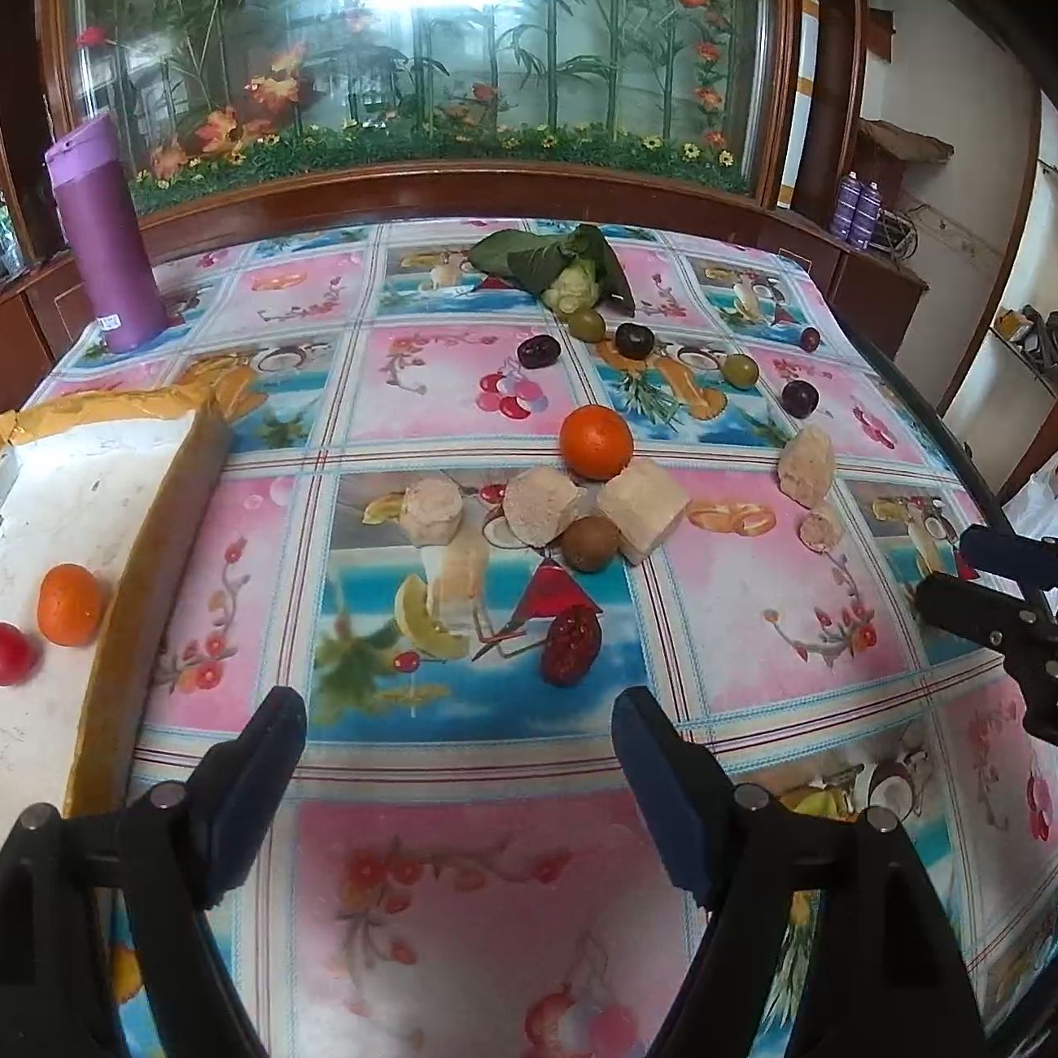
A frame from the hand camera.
If you widened the canvas to add room next to the purple bottle at (100, 225) on the side away from the dark red date at (570, 648), which edge would you extend, left or right? left
A pointer held at the dull orange round citrus at (593, 435) should indicate the purple bottle at (100, 225). Which way in the image does it aim horizontally, left or right? left
Someone ordered these by distance from the lens, farthest first: the dark red date at (570, 648), then the purple bottle at (100, 225). Is that correct or wrong? wrong
If a point cloud filter discards everything beyond a cutoff distance, which of the dark red date at (570, 648) or the purple bottle at (100, 225) could survive while the other is cut? the dark red date
If a banner gradually covered the image from the bottom up, which of the dark red date at (570, 648) or the purple bottle at (100, 225) would be hidden first? the dark red date
